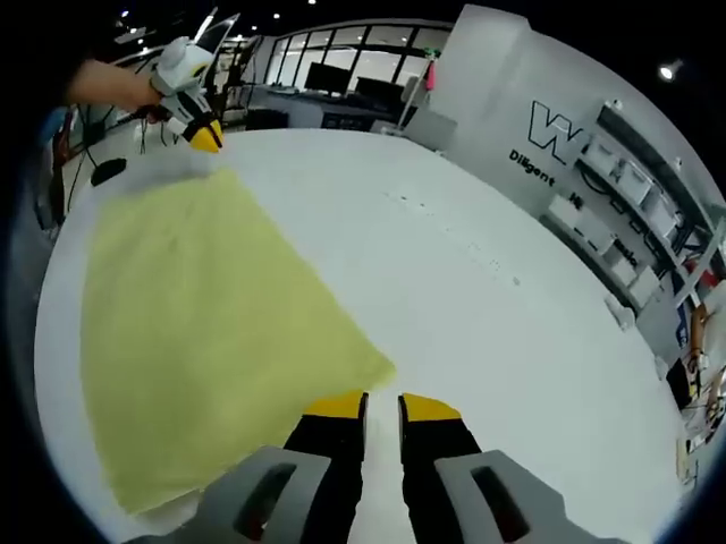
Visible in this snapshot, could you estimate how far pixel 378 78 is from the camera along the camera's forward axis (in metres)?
2.681

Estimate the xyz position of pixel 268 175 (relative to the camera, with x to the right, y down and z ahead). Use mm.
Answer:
(-169, -170, 322)

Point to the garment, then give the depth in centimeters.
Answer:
(204, 329), 13.6 centimeters

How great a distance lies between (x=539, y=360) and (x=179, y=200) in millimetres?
477

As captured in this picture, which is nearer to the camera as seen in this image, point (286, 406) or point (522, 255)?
point (286, 406)

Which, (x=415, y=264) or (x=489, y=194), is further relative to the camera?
(x=489, y=194)

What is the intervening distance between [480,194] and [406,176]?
0.269 metres

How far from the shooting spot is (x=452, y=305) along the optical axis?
23.6 cm

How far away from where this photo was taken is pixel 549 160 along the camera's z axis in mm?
1636

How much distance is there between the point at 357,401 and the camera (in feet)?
0.302

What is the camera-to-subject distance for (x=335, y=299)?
195mm

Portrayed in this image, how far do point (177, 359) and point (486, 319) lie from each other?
11.05 inches

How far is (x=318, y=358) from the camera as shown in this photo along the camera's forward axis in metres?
0.154

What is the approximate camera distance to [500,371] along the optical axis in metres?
0.192

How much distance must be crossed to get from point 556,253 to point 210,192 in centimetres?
78.5

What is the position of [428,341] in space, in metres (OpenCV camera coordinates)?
(0.044, 0.049, 0.194)

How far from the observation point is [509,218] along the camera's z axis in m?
0.563

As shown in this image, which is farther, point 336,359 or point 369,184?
point 369,184
